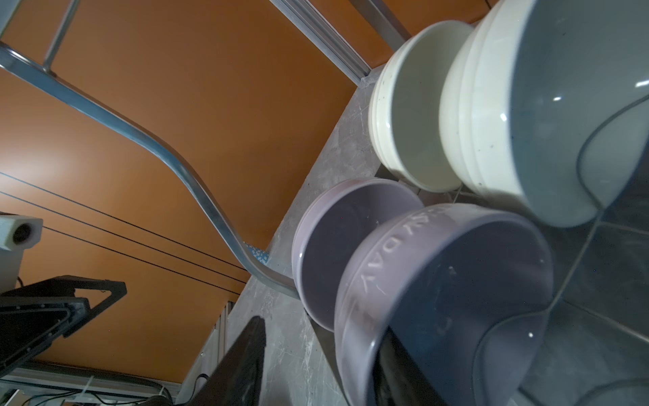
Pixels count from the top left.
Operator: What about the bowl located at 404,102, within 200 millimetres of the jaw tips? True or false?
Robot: true
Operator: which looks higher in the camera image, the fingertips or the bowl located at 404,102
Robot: the bowl located at 404,102
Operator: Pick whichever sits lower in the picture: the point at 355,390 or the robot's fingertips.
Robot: the point at 355,390
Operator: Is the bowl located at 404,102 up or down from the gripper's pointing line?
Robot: up
